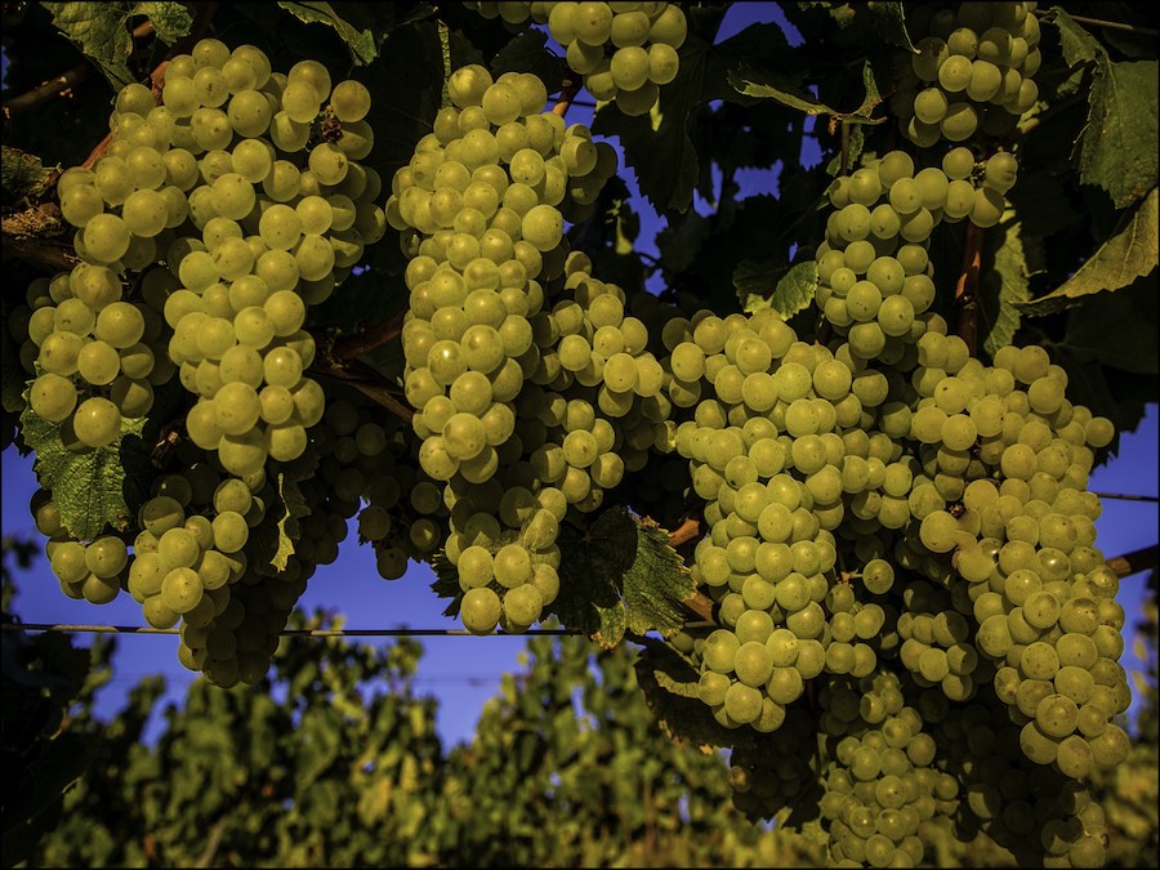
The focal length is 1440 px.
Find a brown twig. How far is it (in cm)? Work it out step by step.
Position in the image: (969, 288)
Edge pixels: (971, 355), (972, 223)
Size in pixels = √((972 − 971)² + (355 − 223)²) = 132 px
Actual size ≈ 4.2 cm
Distance from the camera = focal length × actual size / size in pixels = 1440 × 4.2 / 132 = 45.8 cm
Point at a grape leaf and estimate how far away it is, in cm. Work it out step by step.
Position in the image: (668, 126)
Edge pixels: (641, 192), (705, 41)
Size in pixels = √((705 − 641)² + (192 − 41)²) = 164 px
Actual size ≈ 5.4 cm
Distance from the camera = focal length × actual size / size in pixels = 1440 × 5.4 / 164 = 47.4 cm
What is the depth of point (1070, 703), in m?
0.407
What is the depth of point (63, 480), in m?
0.399
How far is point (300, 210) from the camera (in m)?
0.371
